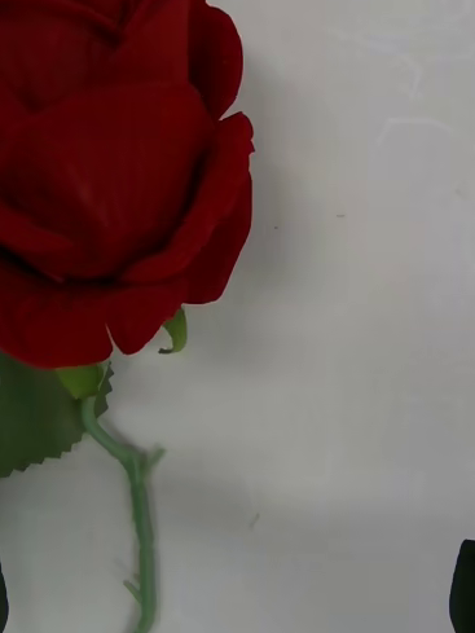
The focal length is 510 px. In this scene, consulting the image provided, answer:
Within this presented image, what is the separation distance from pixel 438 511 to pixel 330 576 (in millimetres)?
47

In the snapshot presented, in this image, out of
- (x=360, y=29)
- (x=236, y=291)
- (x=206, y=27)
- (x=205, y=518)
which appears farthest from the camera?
(x=205, y=518)

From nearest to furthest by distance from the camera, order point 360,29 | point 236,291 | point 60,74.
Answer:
1. point 60,74
2. point 360,29
3. point 236,291

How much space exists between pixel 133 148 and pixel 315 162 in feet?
0.222

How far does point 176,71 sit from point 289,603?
0.631 ft

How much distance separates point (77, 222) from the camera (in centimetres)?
9.1

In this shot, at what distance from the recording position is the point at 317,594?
0.197 m

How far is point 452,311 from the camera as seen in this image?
156 millimetres

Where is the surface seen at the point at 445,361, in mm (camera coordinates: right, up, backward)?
(65, -14, -162)

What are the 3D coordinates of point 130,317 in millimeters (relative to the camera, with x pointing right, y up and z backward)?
(-21, 0, -100)

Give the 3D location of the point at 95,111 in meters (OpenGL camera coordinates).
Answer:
(-0.024, 0.034, -0.084)

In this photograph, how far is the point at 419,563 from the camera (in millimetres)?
190

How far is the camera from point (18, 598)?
20.2cm

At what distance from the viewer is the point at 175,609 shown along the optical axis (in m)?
0.202

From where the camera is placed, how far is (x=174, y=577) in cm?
19.6

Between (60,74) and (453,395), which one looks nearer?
(60,74)

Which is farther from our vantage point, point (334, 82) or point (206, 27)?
point (334, 82)

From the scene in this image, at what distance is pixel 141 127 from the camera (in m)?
0.088

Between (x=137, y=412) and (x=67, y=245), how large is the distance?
3.56 inches

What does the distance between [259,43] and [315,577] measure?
183 mm

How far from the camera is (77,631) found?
208 millimetres

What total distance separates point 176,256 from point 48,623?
18.6cm

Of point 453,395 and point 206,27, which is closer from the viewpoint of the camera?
point 206,27
